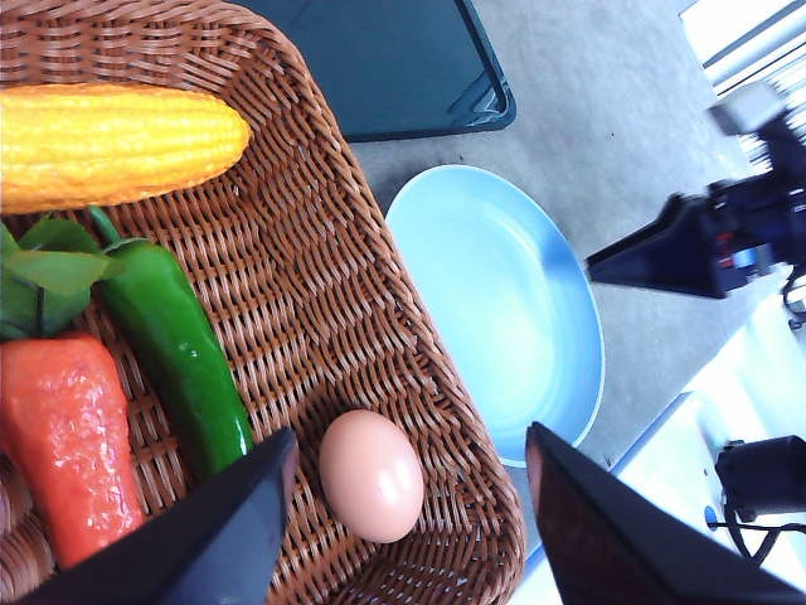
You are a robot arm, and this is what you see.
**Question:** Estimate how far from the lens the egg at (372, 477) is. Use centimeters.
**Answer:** In this image, the depth of the egg at (372, 477) is roughly 24.6 cm.

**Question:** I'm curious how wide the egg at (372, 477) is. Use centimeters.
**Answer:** To fit around the egg at (372, 477), the fingers should spread 4.6 cm.

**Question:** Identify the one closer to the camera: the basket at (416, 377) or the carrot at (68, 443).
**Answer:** Of the basket at (416, 377) and the carrot at (68, 443), nearest the camera position is the carrot.

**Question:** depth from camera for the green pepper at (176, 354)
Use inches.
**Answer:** The estimated depth of the green pepper at (176, 354) from the camera is 8.7 in.

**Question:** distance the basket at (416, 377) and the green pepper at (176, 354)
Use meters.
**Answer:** The estimated distance from the green pepper at (176, 354) to the basket at (416, 377) is 0.108 m.

